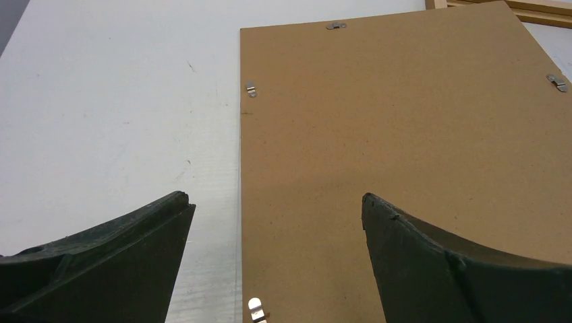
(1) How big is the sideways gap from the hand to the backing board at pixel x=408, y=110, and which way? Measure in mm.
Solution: 119 millimetres right.
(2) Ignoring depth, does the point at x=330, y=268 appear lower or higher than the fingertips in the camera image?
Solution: In the camera image, the point at x=330, y=268 appears lower than the fingertips.
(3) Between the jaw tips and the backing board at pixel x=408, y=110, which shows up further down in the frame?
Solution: The jaw tips are further down in the frame.
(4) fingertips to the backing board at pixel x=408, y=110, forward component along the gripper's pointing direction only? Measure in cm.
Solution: 13.1 centimetres or so.
